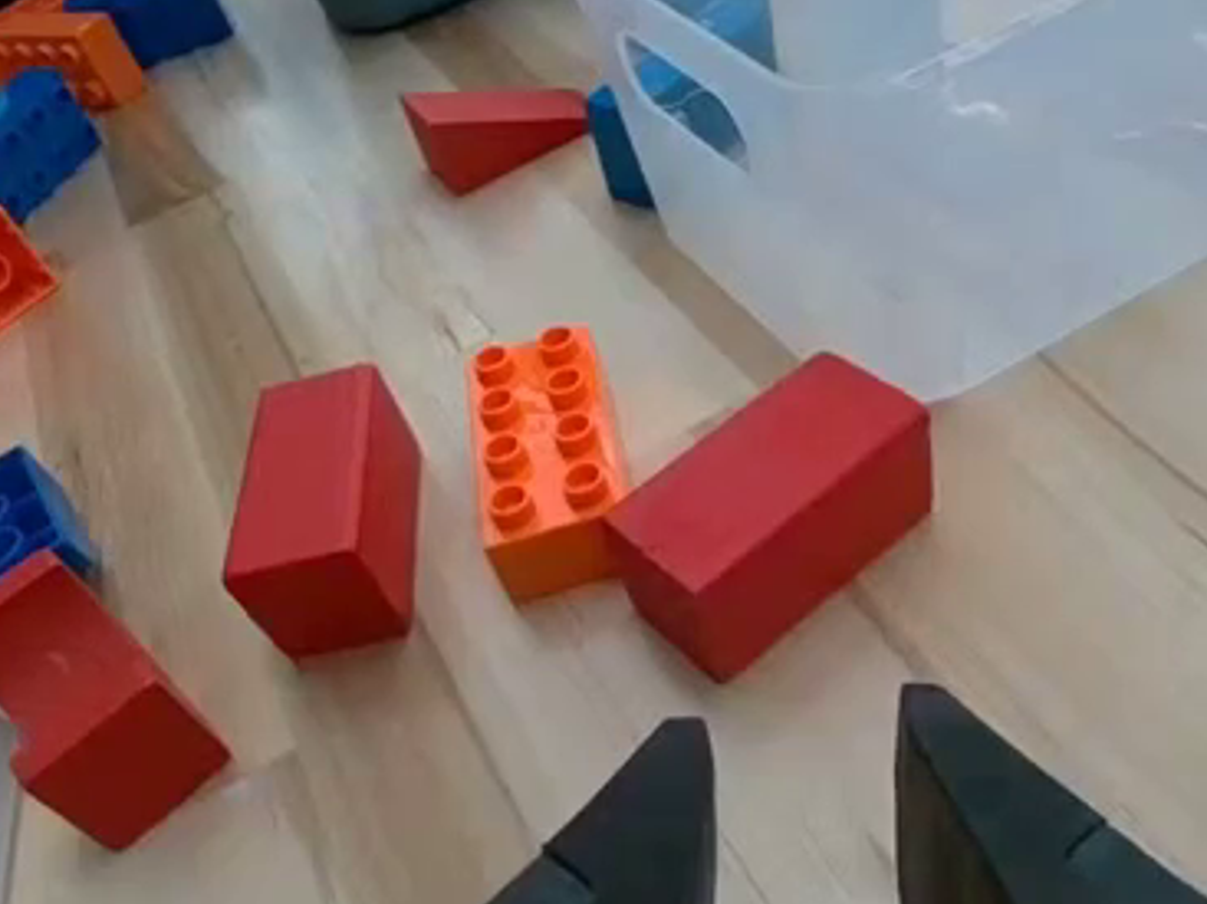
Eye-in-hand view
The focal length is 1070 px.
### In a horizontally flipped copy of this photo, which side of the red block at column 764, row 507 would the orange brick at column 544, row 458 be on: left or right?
Right

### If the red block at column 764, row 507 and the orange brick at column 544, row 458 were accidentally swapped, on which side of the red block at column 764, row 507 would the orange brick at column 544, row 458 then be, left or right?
Right

